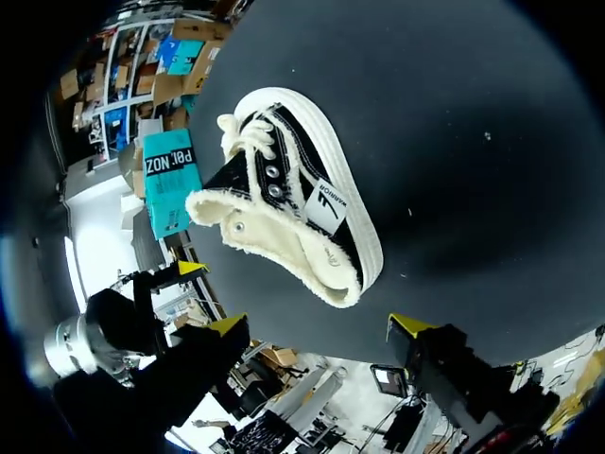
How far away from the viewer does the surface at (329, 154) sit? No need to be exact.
17 cm

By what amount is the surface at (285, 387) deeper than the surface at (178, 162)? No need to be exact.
178 cm

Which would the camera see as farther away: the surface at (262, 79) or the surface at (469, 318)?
the surface at (262, 79)

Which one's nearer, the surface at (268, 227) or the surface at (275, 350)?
the surface at (268, 227)

